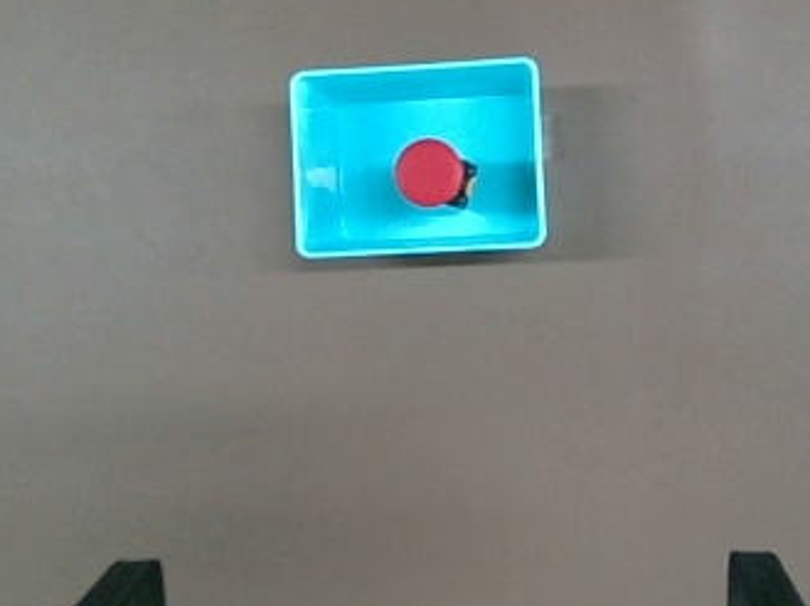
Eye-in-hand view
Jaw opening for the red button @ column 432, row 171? That'd be about 4.0 cm.
